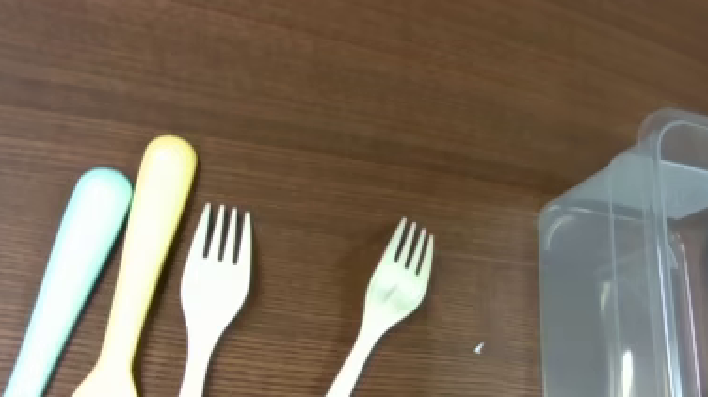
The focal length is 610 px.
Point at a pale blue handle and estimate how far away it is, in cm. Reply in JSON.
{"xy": [100, 200], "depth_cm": 25.1}
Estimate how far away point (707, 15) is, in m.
0.463
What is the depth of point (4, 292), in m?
0.236
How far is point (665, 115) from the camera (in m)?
0.269
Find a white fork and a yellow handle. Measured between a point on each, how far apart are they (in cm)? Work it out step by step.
White fork: pixel (398, 286), depth ≈ 28.9 cm
Yellow handle: pixel (168, 164), depth ≈ 26.5 cm
Difference across the image ≈ 11.3 cm
Depth difference = 28.9 − 26.5 = 2.4 cm
Total distance = √(difference across the image² + depth difference²) = √(11.3² + 2.4²) = 11.6 cm
